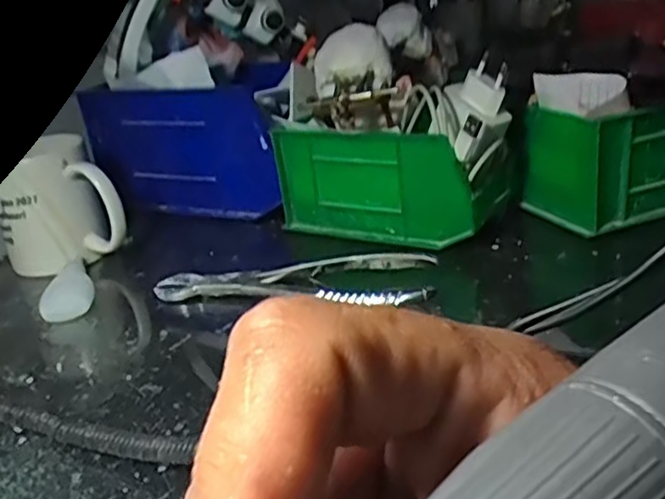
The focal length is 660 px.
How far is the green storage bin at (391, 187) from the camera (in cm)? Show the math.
Edges: (277, 174), (510, 196)
Physical size across the line of sight ~ 18.6 cm
Apparent size = sqrt((510 - 277)**2 + (196 - 174)**2) = 234 px
Distance = focal length * physical size / apparent size = 660 * 18.6 / 234 = 52.5 cm
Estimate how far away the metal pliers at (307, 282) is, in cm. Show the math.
Edges: (154, 285), (432, 287)
Physical size across the line of sight ~ 19.0 cm
Apparent size = sqrt((432 - 154)**2 + (287 - 285)**2) = 278 px
Distance = focal length * physical size / apparent size = 660 * 19.0 / 278 = 45.1 cm
